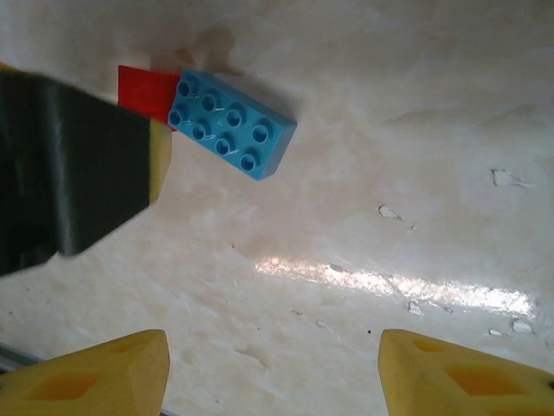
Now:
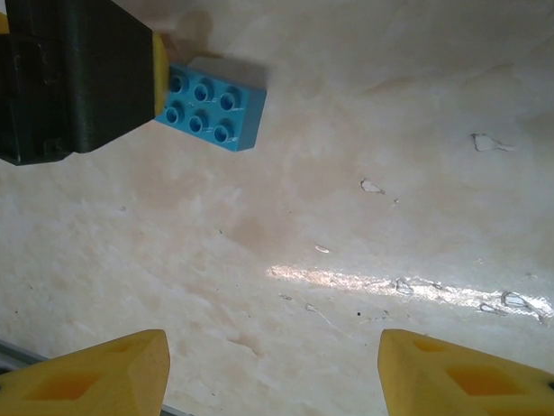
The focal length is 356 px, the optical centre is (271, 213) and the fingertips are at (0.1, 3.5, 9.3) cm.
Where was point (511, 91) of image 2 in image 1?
[532, 132]
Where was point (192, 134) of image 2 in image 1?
[217, 154]
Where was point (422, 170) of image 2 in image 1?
[440, 199]
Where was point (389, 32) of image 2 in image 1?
[416, 64]
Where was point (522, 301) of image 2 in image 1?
[530, 328]
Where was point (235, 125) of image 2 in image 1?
[263, 156]
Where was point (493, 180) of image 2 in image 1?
[509, 214]
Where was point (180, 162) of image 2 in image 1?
[194, 175]
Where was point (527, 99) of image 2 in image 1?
[547, 141]
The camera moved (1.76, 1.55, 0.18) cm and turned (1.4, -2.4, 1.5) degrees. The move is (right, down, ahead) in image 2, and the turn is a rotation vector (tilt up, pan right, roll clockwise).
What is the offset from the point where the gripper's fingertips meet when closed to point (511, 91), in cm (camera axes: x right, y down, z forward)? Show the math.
Match in image 1: (532, 132)
Lens distortion: small
Without the rotation = (532, 132) rotated by (-1.4, 2.4, -1.5) degrees = (552, 131)
Shift in x = 552 − 511 = 41 px
Pixels from centre = 552 − 271 = 281 px
Depth = (focal length × move right − pixels from centre × move ahead) ÷ shift = (356 × 1.76 − 281 × 0.18) ÷ 41 = (626.56 − 50.58) ÷ 41 = 575.98 ÷ 41 = 14.0 cm
Right of the camera ≈ 9.6 cm
Down from the camera ≈ -4.9 cm
From the fingertips = (right, down, depth) − fingertips = (9.6, -4.9, 14.0) − (0.1, 3.5, 9.3) = (9.5, -8.4, 4.7) cm
If I closed now, would that point be between the fingertips? no
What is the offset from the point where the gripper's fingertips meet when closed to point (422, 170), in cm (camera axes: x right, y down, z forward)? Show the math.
Match in image 1: (440, 199)
Lens distortion: small
Without the rotation = (440, 199) rotated by (-1.4, 2.4, -1.5) degrees = (458, 203)
Shift in x = 458 − 422 = 36 px
Pixels from centre = 458 − 271 = 187 px
Depth = (focal length × move right − pixels from centre × move ahead) ÷ shift = (356 × 1.76 − 187 × 0.18) ÷ 36 = (626.56 − 33.66) ÷ 36 = 592.9 ÷ 36 = 16.5 cm
Right of the camera = (x − centre x) × depth ÷ focal length = (422 − 271) × 16.5 ÷ 356 = 7.0 cm
Down from the camera = (y − centre y) × depth ÷ focal length = (170 − 213) × 16.5 ÷ 356 = -2.0 cm
From the fingertips = (right, down, depth) − fingertips = (7.0, -2.0, 16.5) − (0.1, 3.5, 9.3) = (6.9, -5.5, 7.2) cm
If I closed now, would that point be between the fingertips? no
